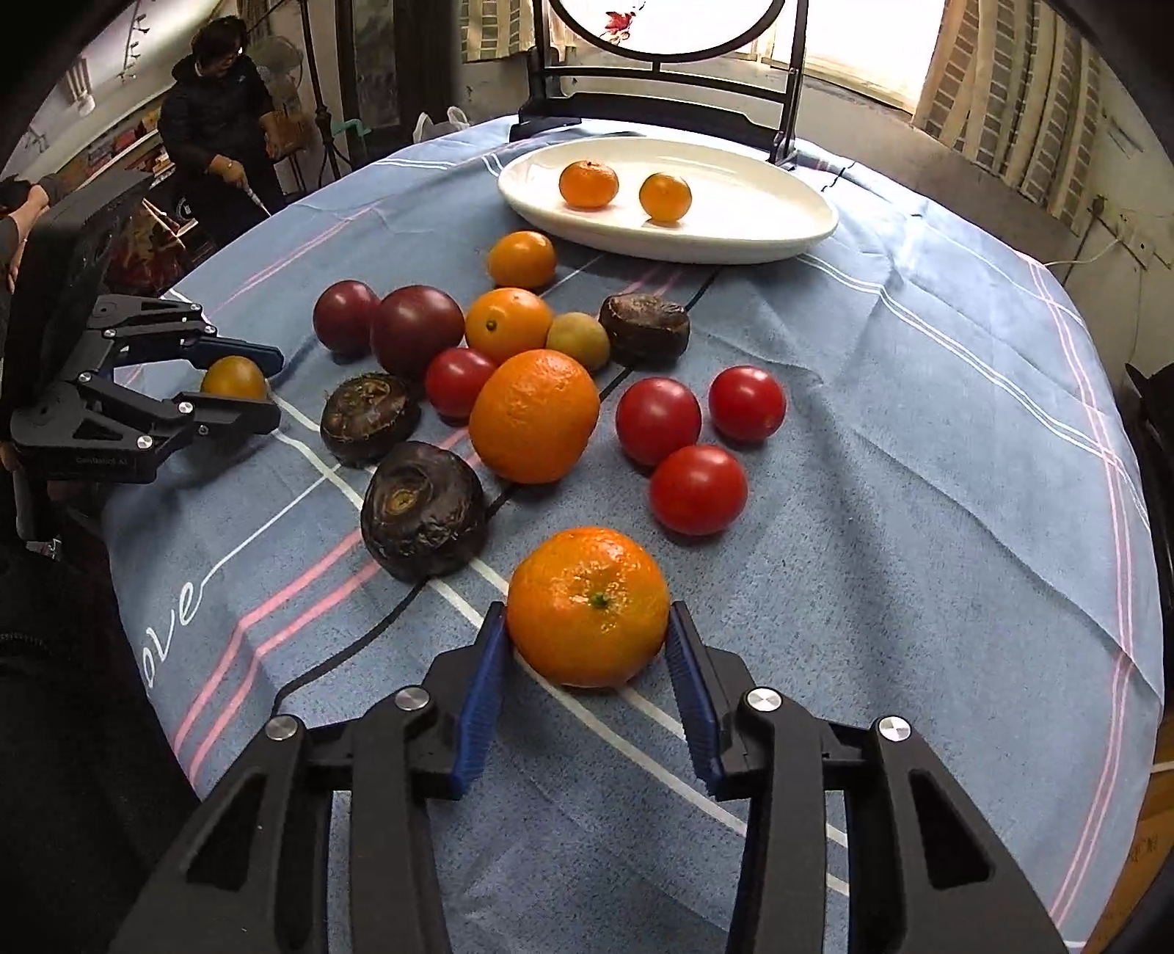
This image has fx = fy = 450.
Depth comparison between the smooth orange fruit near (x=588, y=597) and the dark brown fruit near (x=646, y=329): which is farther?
dark brown fruit

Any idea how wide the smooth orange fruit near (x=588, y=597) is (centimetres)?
4.0

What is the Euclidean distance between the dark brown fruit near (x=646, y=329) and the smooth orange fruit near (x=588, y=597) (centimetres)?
12.2

